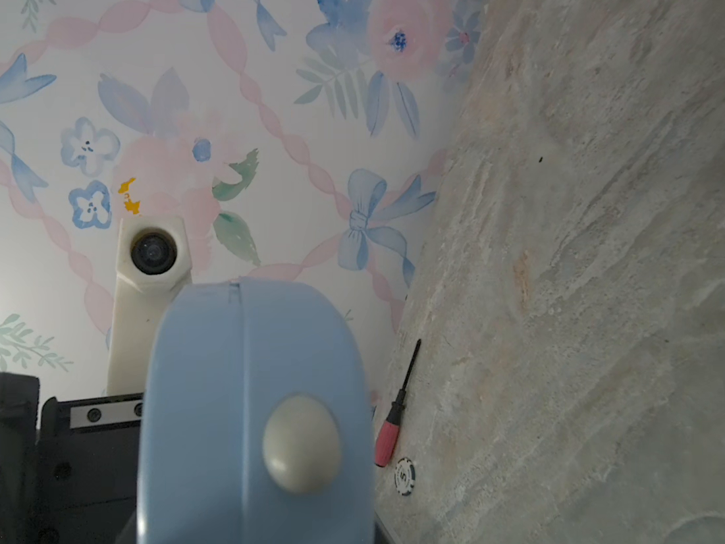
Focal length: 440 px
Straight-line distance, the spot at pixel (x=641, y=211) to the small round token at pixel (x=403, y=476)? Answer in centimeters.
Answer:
36.1 centimeters.
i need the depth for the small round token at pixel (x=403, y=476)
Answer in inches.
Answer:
22.1 inches.
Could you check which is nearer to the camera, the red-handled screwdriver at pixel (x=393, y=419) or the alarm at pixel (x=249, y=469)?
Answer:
The alarm.
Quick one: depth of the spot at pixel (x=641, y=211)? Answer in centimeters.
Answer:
38.6 centimeters.
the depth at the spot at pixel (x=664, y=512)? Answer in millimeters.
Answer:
319 millimeters.
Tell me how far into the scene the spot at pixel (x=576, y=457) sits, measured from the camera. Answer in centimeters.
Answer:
37.8 centimeters.
